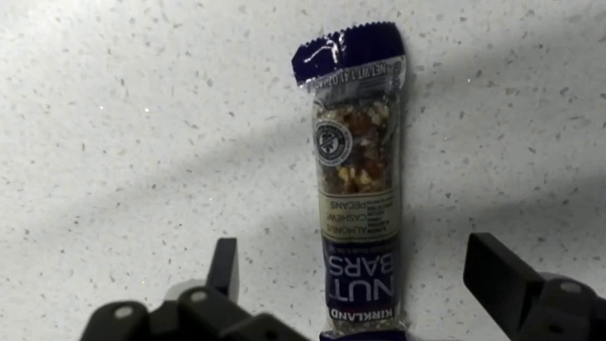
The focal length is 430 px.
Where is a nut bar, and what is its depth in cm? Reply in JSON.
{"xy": [360, 186], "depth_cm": 18.4}
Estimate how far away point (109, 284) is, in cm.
23.8
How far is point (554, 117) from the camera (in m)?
0.179
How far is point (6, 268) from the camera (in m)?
0.244
